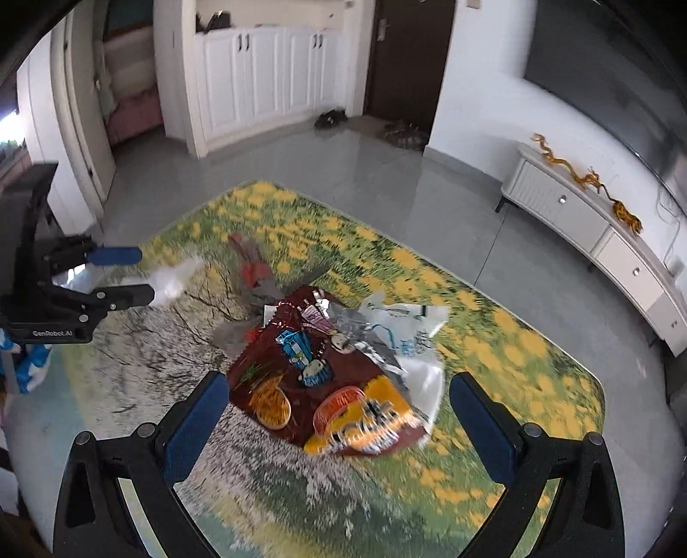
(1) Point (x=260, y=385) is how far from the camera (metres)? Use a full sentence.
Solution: Along the camera's viewing axis, point (x=260, y=385) is 0.14 m out.
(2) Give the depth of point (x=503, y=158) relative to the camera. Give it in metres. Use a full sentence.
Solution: Measured from the camera, point (x=503, y=158) is 1.23 m away.
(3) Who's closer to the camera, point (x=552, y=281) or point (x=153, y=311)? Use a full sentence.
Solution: In the comparison between point (x=552, y=281) and point (x=153, y=311), the closer to the camera is point (x=153, y=311).
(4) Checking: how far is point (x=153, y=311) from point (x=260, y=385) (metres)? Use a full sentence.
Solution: Point (x=260, y=385) lies at a distance from point (x=153, y=311) of about 0.17 m.
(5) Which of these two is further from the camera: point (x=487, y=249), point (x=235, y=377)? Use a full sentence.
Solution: Between point (x=487, y=249) and point (x=235, y=377), the one lying at greater depth is point (x=487, y=249).
